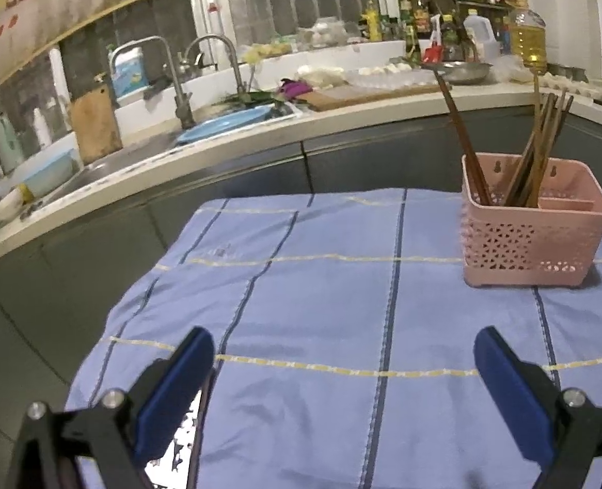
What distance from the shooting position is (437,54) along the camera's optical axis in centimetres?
95.4

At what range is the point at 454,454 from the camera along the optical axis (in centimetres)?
18.2

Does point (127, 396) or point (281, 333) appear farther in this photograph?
point (281, 333)

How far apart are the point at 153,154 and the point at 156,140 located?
0.183 m

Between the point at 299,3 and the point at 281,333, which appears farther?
the point at 299,3

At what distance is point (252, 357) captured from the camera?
301mm

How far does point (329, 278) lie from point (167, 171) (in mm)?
468

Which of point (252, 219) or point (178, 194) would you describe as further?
point (178, 194)

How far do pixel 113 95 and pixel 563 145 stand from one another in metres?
1.522

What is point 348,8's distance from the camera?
1136 millimetres

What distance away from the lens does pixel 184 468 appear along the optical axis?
8.37 inches

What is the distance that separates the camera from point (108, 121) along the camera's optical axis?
3.182 ft

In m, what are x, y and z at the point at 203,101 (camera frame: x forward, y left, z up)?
(1.034, 0.366, 0.510)

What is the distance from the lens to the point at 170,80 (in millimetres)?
991

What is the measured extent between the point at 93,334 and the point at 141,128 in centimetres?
73.3

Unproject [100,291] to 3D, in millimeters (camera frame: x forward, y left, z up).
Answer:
(751, 562, -126)

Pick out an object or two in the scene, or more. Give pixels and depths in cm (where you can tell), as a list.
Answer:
- blue cloth (338, 313): 32.5 cm
- phone (177, 447)
- pink perforated basket (534, 240): 25.2 cm

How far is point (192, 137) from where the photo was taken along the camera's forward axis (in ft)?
2.486
